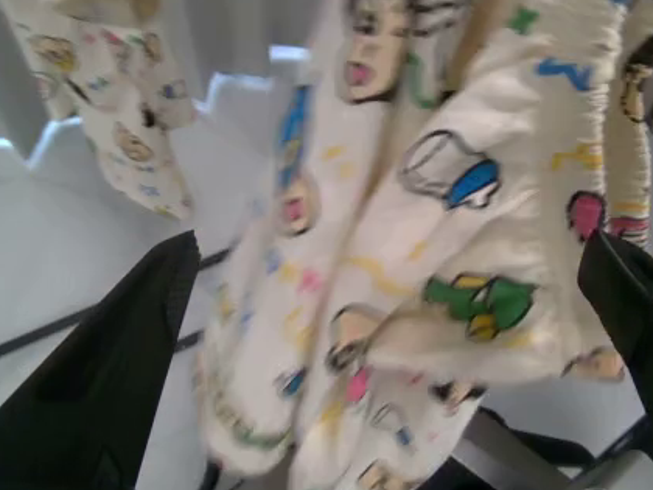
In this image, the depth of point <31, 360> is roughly 88.1 cm.
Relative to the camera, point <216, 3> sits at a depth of 113.9 cm.
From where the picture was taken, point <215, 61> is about 123.5 cm away.
